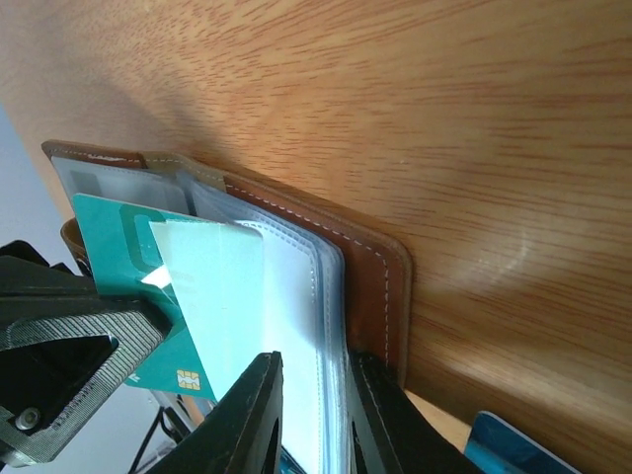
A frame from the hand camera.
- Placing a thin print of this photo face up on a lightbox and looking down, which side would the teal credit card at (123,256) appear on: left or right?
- Left.
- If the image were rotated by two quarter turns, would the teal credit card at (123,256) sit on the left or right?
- Right.
